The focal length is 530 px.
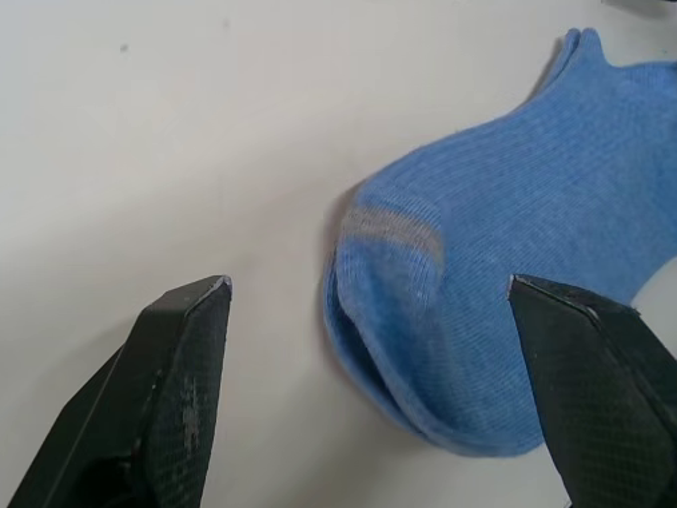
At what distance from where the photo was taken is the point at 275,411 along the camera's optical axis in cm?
11.9

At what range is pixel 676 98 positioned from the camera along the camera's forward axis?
0.23m

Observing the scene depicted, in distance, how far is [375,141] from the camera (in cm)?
16.7

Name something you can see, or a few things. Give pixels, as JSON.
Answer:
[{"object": "blue socks", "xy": [536, 268]}]

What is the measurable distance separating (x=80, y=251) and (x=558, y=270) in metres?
0.13

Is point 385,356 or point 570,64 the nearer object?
point 385,356

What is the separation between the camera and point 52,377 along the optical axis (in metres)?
0.10

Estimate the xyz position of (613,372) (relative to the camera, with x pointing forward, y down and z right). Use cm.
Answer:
(6.7, 1.5, 3.5)

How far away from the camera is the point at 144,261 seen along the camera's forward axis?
0.12 meters

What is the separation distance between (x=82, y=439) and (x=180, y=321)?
20 mm

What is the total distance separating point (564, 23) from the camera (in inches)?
9.66

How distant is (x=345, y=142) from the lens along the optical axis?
0.16 m

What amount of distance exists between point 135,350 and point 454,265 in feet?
0.28

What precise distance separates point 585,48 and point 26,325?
22.5 cm

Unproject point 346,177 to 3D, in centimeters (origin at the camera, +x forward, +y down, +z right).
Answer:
(15.5, -2.3, 0.2)

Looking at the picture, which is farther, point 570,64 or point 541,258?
point 570,64

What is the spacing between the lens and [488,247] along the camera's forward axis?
0.14 metres

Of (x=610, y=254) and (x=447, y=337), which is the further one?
(x=610, y=254)
